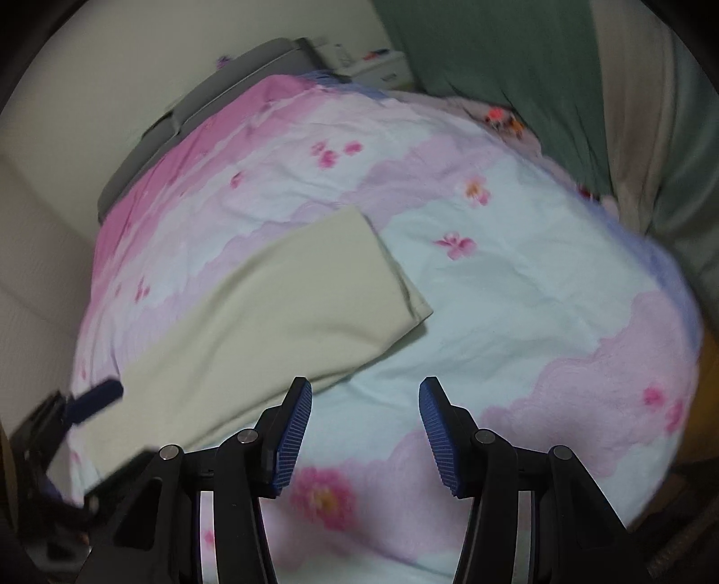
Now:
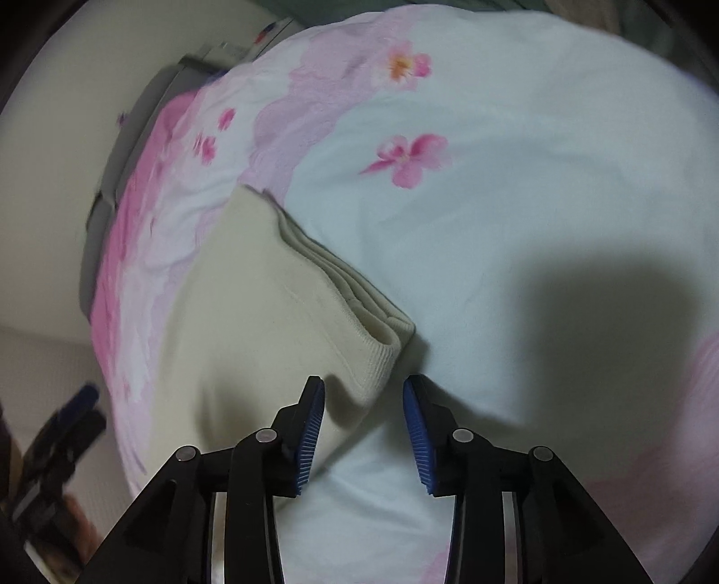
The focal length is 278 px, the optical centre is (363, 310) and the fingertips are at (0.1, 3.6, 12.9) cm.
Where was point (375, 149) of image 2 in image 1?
[443, 233]
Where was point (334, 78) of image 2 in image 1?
[434, 170]
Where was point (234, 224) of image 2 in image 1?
[342, 225]
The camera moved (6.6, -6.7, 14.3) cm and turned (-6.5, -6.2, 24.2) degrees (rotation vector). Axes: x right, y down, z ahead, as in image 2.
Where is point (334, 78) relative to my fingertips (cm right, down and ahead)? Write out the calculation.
In image 1: (434, 170)
Lens distortion: too large to triangulate
Depth ≈ 18.5 cm
Right of the camera ≈ -2.6 cm
Down from the camera ≈ -21.0 cm
Offset = (right, down, depth) - fingertips = (-2.6, -21.0, 18.5) - (0.1, 3.6, 12.9) = (-2.7, -24.6, 5.6) cm
If I closed now, would that point be between the fingertips? no
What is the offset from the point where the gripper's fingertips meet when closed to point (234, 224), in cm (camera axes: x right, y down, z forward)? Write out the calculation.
In image 1: (342, 225)
Lens distortion: too large to triangulate
Depth ≈ 20.7 cm
Right of the camera ≈ -10.8 cm
Down from the camera ≈ -7.2 cm
Offset = (right, down, depth) - fingertips = (-10.8, -7.2, 20.7) - (0.1, 3.6, 12.9) = (-10.9, -10.8, 7.8) cm
If I closed now, would that point be between the fingertips? no
